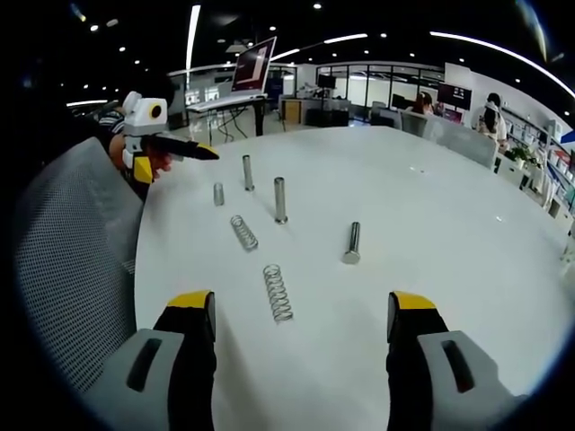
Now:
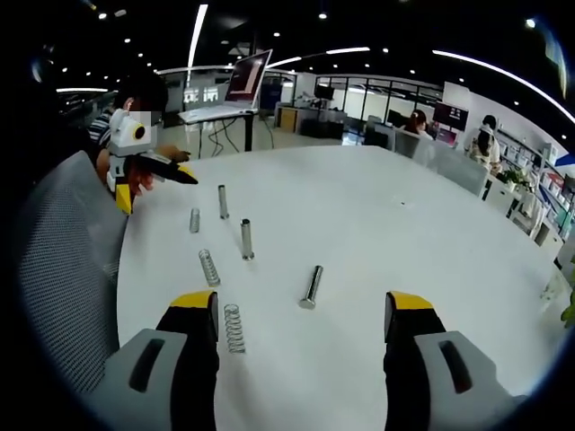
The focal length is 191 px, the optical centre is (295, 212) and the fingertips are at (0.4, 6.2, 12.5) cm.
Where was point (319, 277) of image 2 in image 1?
[358, 233]
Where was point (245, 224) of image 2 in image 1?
[279, 182]
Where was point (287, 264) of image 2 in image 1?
[323, 224]
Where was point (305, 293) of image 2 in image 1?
[347, 247]
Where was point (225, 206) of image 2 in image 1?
[250, 178]
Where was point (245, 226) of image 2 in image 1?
[279, 184]
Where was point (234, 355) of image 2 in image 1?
[280, 322]
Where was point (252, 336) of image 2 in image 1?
[298, 298]
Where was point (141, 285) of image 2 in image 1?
[163, 263]
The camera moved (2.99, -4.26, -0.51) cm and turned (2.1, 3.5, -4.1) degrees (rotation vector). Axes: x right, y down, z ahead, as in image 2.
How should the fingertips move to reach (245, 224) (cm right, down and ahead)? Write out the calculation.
In image 1: (279, 182)
Lens distortion: small
Corrected for the turn = (279, 182) rotated by (-2.1, -3.5, 4.1) degrees = (269, 187)
Shift in y = 187 - 224 = -37 px
Pixels from centre = 187 - 212 = -25 px
Depth = (focal length · move down - pixels from centre · move ahead) / shift = (191 · (-4.26) - (-25) · (-0.51)) / (-37) = (-813.66 - 12.75) / (-37) = -826.41 / (-37) = 22.3 cm
Right of the camera = (x - centre x) · depth / focal length = (245 - 295) · 22.3 / 191 = -5.8 cm
Down from the camera = (y - centre y) · depth / focal length = (224 - 212) · 22.3 / 191 = 1.4 cm
Offset = (right, down, depth) - fingertips = (-5.8, 1.4, 22.3) - (0.4, 6.2, 12.5) = (-6.2, -4.8, 9.8) cm
Is that point where the fingertips would close? no
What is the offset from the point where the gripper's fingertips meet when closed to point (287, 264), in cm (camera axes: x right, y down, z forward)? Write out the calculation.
In image 1: (323, 224)
Lens distortion: small
Corrected for the turn = (323, 224) rotated by (-2.1, -3.5, 4.1) degrees = (310, 232)
Shift in y = 232 - 264 = -32 px
Pixels from centre = 232 - 212 = 20 px
Depth = (focal length · move down - pixels from centre · move ahead) / shift = (191 · (-4.26) - 20 · (-0.51)) / (-32) = (-813.66 - (-10.2)) / (-32) = -803.46 / (-32) = 25.1 cm
Right of the camera ≈ -1.0 cm
Down from the camera ≈ 7.0 cm
Offset = (right, down, depth) - fingertips = (-1.0, 7.0, 25.1) - (0.4, 6.2, 12.5) = (-1.4, 0.8, 12.6) cm
Is that point where the fingertips would close? no
